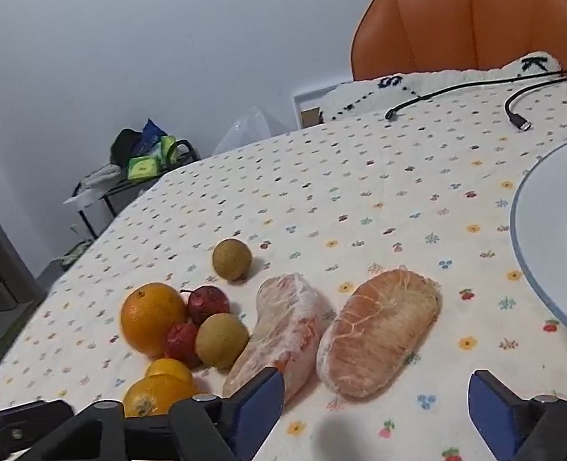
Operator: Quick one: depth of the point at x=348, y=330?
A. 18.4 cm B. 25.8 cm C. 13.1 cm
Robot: A
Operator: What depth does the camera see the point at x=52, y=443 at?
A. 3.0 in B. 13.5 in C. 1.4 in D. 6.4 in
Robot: A
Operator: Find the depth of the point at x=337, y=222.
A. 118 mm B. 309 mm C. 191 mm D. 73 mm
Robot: B
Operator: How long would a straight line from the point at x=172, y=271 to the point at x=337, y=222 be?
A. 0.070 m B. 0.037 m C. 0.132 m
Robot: C
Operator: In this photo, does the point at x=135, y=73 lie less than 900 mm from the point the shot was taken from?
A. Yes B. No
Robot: B
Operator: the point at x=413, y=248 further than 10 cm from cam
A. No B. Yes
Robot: B
